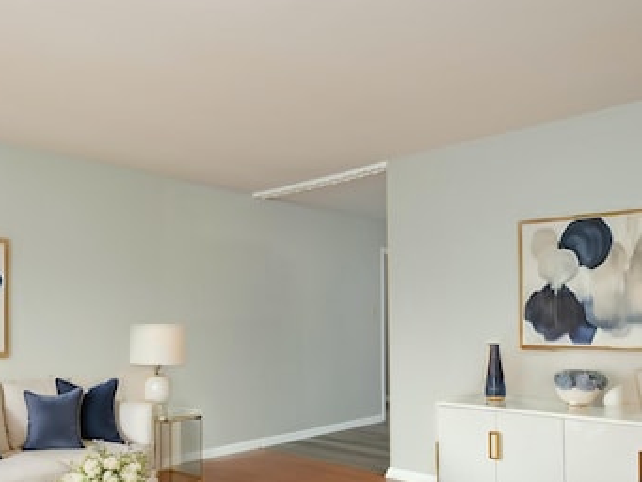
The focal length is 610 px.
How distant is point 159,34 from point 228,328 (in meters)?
3.36

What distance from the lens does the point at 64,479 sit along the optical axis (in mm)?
2302

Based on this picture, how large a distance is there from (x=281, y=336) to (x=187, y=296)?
1188 mm

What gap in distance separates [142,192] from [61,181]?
2.32ft

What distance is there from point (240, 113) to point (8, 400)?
2381 millimetres

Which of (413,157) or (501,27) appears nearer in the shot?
(501,27)

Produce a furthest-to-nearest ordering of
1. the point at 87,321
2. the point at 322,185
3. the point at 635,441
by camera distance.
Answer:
the point at 322,185 → the point at 87,321 → the point at 635,441

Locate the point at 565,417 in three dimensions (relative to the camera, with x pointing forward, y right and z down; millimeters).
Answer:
(3428, 1330, 973)

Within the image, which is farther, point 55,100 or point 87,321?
point 87,321

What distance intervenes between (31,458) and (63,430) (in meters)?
0.32

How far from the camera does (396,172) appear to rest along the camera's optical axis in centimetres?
490

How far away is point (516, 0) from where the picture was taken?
2.58 m

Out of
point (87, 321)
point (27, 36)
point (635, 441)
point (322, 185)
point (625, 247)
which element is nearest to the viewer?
point (27, 36)

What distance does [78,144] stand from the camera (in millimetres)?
4299

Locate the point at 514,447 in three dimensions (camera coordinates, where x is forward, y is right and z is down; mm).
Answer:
(3594, 1117, 1206)

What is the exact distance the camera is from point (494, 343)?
4.16 m

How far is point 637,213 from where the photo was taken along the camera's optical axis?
3.78 meters

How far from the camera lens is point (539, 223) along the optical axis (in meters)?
4.16

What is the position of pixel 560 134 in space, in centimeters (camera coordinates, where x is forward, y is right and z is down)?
(414, 150, -66)

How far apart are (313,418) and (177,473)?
2.08 meters

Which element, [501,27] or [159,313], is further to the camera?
[159,313]

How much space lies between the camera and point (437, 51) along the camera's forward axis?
9.87 feet

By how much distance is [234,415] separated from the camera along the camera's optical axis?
5556 mm
